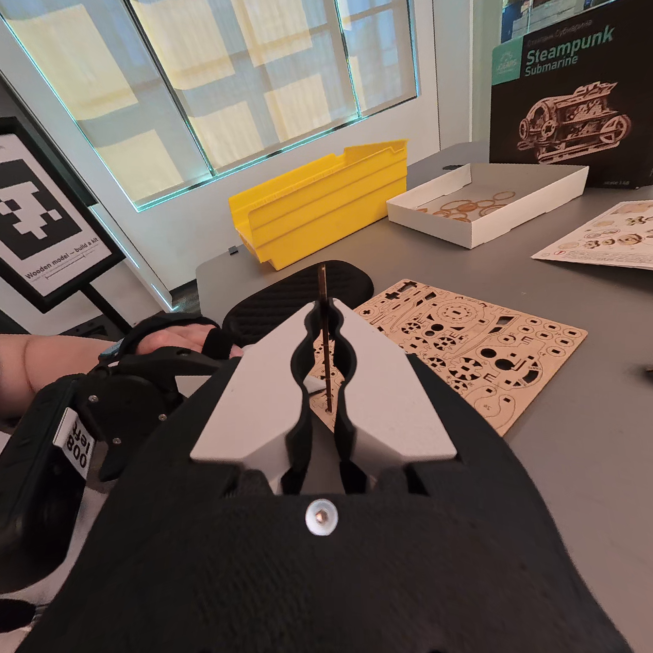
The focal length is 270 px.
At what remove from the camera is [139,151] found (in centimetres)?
216.1

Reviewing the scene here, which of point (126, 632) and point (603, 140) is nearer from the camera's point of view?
point (126, 632)

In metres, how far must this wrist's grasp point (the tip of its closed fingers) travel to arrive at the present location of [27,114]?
1.377

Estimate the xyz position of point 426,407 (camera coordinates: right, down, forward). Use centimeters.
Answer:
(2.8, 2.2, 7.6)

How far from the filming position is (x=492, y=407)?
17.5 cm

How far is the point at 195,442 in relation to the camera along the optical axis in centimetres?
6.7

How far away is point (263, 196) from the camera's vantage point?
1.851 feet

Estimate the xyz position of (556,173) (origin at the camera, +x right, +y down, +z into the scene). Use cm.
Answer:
(29.9, -19.8, 35.6)

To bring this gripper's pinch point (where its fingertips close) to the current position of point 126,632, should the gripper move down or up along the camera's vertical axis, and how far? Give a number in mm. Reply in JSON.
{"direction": "down", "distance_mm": 56}

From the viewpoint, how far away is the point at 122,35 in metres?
1.875

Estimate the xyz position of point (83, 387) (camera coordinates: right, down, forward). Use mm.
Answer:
(-153, 39, 173)

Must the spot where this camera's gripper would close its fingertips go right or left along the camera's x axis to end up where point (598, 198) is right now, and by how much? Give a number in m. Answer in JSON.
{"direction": "right", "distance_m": 0.324}

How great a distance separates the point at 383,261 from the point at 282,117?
2.794 metres

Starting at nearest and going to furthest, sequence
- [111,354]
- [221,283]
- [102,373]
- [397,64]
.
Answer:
[102,373]
[111,354]
[221,283]
[397,64]

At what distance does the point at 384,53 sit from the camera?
258.1cm

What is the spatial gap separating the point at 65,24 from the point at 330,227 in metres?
2.777

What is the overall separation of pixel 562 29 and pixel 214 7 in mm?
2842

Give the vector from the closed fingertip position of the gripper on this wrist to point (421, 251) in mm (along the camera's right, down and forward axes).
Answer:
(126, -85, 205)

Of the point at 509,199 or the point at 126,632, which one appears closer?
the point at 126,632

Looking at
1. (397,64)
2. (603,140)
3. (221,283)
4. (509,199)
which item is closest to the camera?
(603,140)

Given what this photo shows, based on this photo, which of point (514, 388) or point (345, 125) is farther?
point (345, 125)

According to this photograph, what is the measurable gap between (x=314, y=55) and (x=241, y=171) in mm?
1161

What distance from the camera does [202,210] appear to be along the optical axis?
8.081 ft

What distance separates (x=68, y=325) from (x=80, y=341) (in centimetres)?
268.8

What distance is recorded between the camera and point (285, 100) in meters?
2.417

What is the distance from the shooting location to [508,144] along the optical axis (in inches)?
15.93
